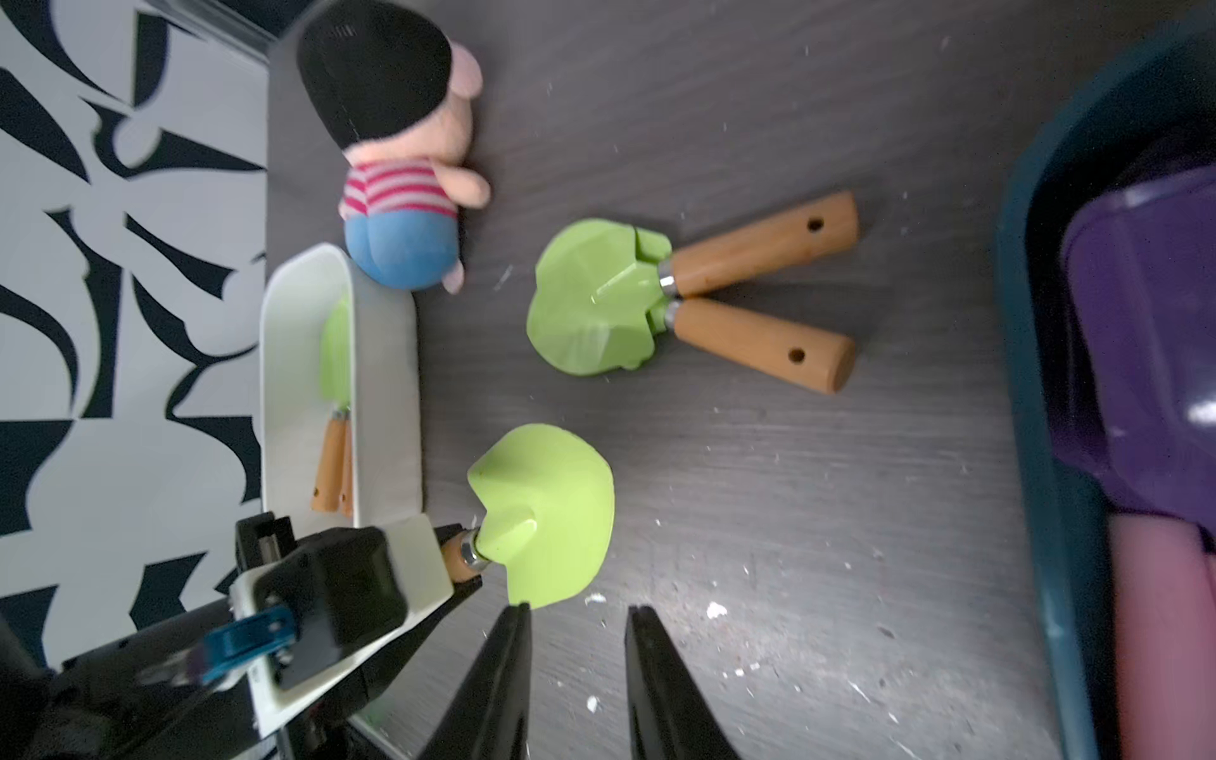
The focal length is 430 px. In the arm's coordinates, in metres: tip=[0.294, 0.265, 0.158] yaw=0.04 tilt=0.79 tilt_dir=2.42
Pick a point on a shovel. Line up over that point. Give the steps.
Shovel: pixel (614, 283)
Going straight down, the gripper lands at: (761, 505)
Error right in the picture ≈ -0.073 m
Error up in the picture ≈ 0.110 m
Picture right, in the arm's axes = (cos(yaw), sin(yaw)) = (cos(0.04), sin(0.04)) = (0.999, 0.040)
Picture up, in the arm's axes = (-sin(yaw), cos(yaw)) = (-0.040, 0.999)
Move = error right × picture right + error up × picture up = -0.073 × (0.999, 0.040) + 0.110 × (-0.040, 0.999) = (-0.077, 0.107) m
Target = tip + move = (0.294, 0.265) + (-0.077, 0.107) = (0.217, 0.372) m
Length of the move = √((-0.077)² + 0.107²) = 0.132 m
Lined up before the move (within 0.02 m)? 0.132 ≥ 0.02, so no
